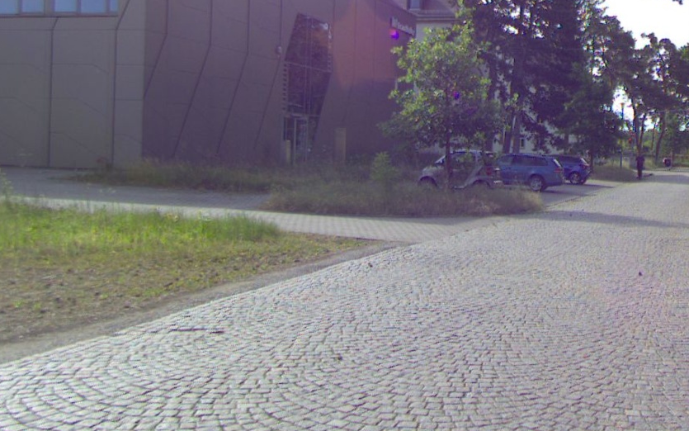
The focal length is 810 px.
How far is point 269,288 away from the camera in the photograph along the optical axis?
857cm

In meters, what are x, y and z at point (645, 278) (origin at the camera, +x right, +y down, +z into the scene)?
(3.52, 0.74, 9.15)

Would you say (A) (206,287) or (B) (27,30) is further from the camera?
(B) (27,30)

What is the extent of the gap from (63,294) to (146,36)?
24.1 m

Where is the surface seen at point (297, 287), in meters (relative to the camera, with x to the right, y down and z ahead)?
(-0.43, 0.69, 8.54)

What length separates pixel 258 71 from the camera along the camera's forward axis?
125ft

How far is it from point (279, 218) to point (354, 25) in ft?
109

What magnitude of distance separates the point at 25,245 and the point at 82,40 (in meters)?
22.0

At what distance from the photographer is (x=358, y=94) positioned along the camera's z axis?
4821cm

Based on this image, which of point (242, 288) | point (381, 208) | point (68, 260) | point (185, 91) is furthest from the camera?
point (185, 91)

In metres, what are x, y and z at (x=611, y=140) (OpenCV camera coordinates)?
(17.75, -4.69, 52.09)

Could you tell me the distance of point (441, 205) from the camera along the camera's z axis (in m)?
19.4

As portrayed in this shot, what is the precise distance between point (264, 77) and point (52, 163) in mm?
10765

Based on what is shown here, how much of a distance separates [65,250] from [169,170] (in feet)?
47.8

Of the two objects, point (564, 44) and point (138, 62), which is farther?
point (564, 44)

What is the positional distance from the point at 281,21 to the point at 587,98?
72.5 feet

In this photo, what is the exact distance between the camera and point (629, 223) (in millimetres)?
15751

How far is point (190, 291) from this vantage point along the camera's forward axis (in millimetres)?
8485

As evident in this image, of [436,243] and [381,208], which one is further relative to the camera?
[381,208]

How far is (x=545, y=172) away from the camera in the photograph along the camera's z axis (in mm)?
32447

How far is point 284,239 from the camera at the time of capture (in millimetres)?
12818

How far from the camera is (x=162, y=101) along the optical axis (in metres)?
32.2

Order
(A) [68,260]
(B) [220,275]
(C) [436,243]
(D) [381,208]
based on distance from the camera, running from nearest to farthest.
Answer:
(B) [220,275], (A) [68,260], (C) [436,243], (D) [381,208]
